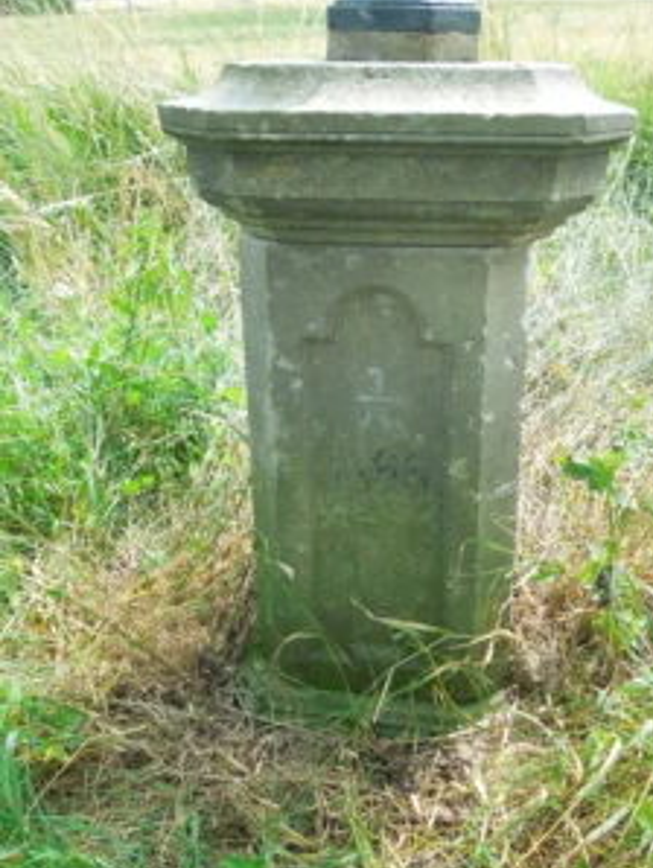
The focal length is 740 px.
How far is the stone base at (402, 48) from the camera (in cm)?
132.3
